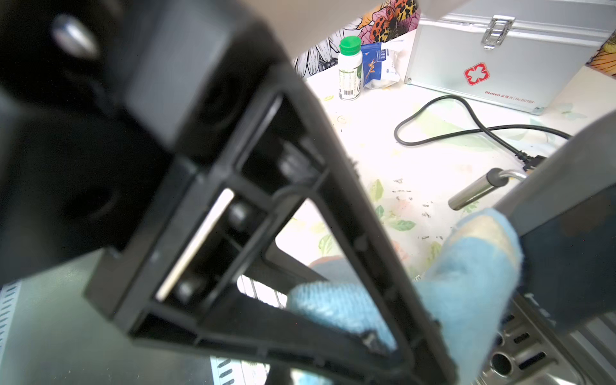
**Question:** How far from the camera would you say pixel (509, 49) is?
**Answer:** 0.366 metres.

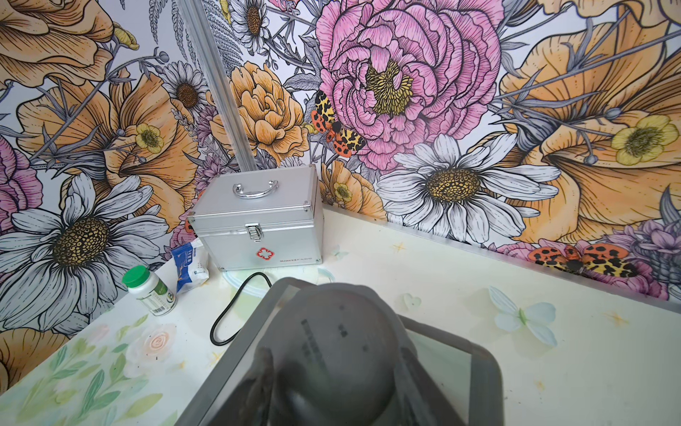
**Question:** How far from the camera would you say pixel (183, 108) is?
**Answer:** 0.594 metres.

